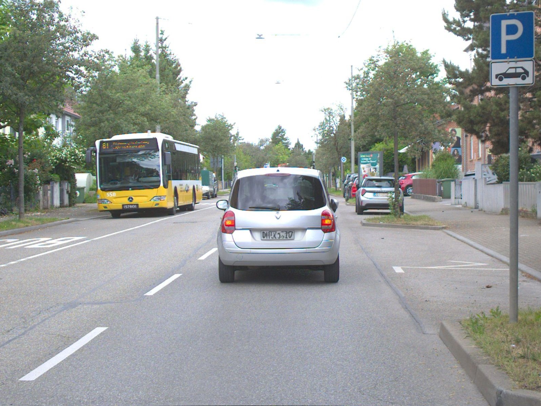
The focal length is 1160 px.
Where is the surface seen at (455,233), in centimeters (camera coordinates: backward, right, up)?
(-2787, 444, -74)

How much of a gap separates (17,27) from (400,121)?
1497 cm

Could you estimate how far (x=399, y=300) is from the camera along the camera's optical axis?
13.3 meters

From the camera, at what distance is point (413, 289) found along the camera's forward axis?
48.2 feet

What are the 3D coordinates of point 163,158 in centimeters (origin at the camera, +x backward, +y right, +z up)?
(-4374, -404, 167)

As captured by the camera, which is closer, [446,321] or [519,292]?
[446,321]

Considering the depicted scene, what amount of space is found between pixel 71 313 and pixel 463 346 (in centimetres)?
471

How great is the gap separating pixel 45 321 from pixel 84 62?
22.9 meters

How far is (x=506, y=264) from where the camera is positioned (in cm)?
1910

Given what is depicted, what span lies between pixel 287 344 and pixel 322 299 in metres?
3.43

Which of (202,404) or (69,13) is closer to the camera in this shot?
(202,404)

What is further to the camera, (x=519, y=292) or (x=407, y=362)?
(x=519, y=292)

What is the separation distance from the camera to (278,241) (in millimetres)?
14847

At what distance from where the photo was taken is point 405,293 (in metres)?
14.1

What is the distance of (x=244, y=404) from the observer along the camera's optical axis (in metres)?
7.64

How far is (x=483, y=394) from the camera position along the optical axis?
314 inches

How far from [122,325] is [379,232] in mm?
17018

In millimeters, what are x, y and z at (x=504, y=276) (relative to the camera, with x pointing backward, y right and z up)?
(-17005, 3418, -1064)

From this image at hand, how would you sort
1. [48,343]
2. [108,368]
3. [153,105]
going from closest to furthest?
[108,368] → [48,343] → [153,105]

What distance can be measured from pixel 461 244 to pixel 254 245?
32.6 feet

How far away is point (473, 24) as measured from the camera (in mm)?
42052

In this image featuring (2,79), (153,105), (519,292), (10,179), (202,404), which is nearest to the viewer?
(202,404)

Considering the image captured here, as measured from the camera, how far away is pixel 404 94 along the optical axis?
33122 millimetres
